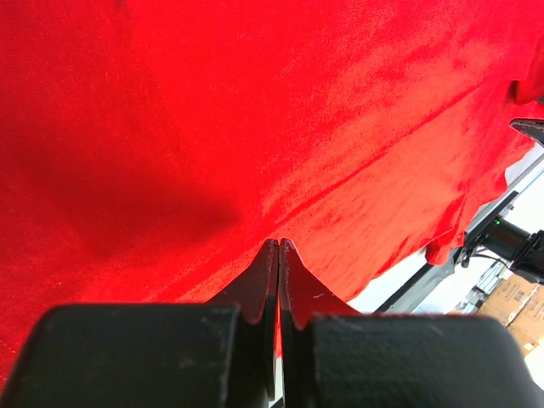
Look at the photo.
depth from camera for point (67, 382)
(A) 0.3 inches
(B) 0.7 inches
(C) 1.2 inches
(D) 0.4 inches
C
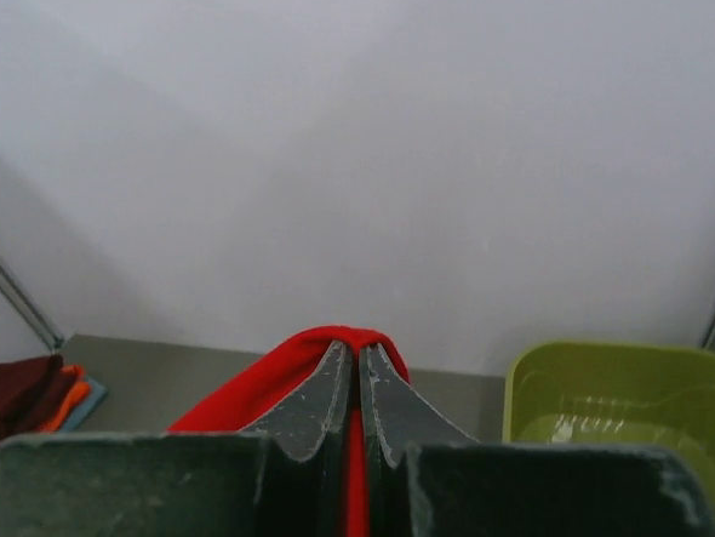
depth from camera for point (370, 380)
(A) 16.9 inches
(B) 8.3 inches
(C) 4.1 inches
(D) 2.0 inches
C
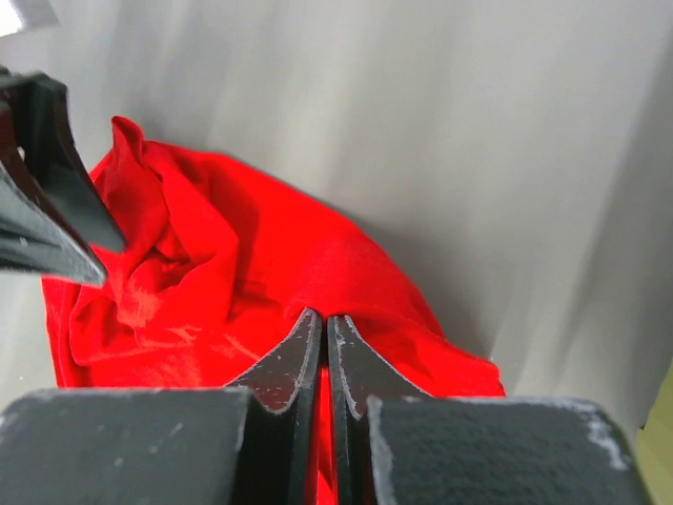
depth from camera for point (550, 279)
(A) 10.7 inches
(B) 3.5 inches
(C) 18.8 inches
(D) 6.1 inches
A
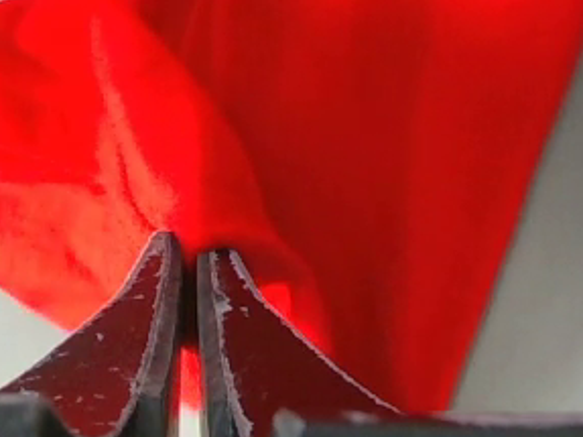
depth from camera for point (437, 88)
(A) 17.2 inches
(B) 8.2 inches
B
